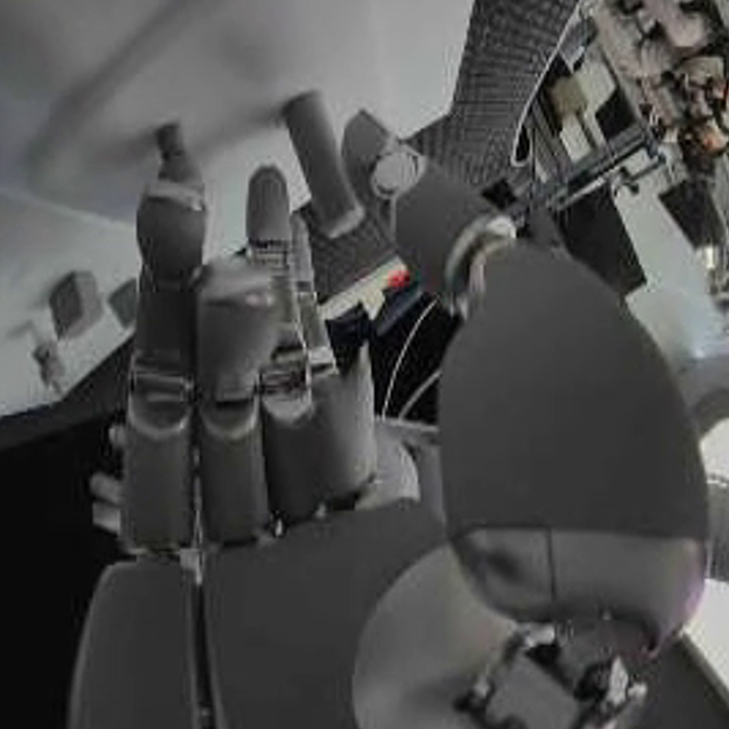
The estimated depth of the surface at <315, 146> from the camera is 4.6 inches.
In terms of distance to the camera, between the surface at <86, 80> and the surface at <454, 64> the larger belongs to the surface at <454, 64>.
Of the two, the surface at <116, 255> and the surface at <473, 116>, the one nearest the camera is the surface at <116, 255>.
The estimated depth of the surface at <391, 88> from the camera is 6.1 inches.
